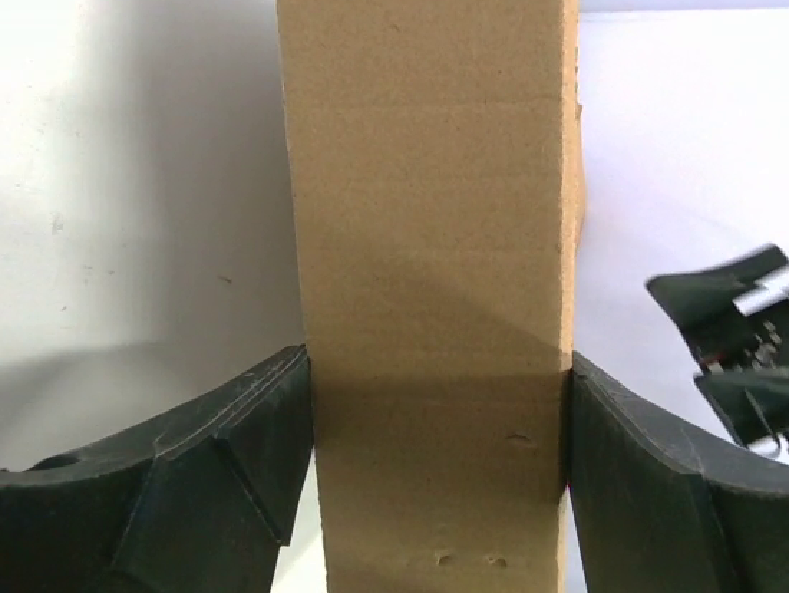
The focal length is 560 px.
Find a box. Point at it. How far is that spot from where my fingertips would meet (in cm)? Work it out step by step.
Where the fingertips would meet: pixel (436, 355), depth: about 15.0 cm
Box: pixel (429, 55), depth: about 11.4 cm
Ahead = object depth - fingertip depth = 11.4 - 15.0 = -3.6 cm
Right of the fingertips: about 0.0 cm
Down from the fingertips: about -6.5 cm
Total distance = sqrt(ahead^2 + right^2 + down^2) = sqrt((-3.6)^2 + 0.0^2 + (-6.5)^2) = 7.4 cm
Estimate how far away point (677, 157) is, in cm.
77.1
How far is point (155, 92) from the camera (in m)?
0.164
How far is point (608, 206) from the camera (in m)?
0.794
